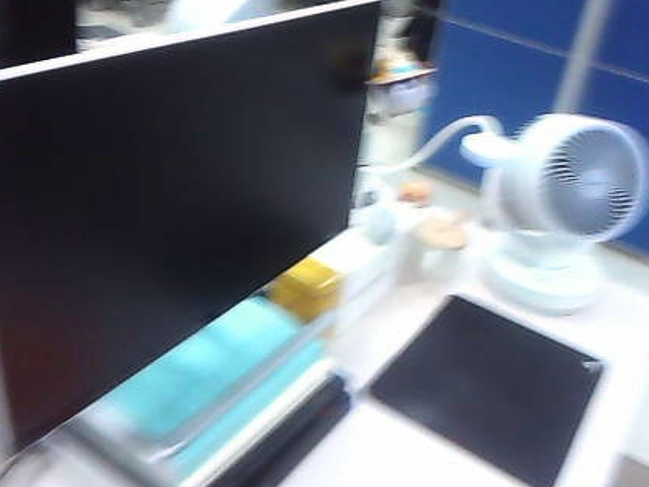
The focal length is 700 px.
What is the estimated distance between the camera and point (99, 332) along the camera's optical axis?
61.8 centimetres

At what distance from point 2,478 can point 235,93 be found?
48.9 centimetres

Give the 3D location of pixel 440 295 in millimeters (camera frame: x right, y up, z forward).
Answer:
(195, -87, 1173)

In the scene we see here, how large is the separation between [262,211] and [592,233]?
59.8cm

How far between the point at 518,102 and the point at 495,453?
197.2 centimetres

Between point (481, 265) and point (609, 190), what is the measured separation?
0.266m

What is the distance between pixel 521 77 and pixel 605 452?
1.911 m

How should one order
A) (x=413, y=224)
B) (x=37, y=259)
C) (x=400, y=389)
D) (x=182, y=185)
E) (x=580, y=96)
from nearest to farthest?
1. (x=37, y=259)
2. (x=182, y=185)
3. (x=400, y=389)
4. (x=413, y=224)
5. (x=580, y=96)

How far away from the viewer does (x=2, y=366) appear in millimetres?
543

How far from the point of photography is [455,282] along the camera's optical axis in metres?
1.212

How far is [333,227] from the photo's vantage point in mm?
919

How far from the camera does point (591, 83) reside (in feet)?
8.036

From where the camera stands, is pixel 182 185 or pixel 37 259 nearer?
pixel 37 259

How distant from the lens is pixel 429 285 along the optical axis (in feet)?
3.910

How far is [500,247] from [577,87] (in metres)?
1.489

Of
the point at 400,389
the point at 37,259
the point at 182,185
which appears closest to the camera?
the point at 37,259

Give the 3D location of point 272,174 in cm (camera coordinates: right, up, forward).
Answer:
(-5.5, 7.3, 74.5)

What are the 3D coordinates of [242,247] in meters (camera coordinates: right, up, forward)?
(-0.087, -0.004, 0.754)

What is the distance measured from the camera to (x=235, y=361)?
832 millimetres

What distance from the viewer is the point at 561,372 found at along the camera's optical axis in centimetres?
104.7

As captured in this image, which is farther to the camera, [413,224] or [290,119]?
[413,224]

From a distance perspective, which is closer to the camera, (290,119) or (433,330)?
(290,119)

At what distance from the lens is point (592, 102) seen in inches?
97.53
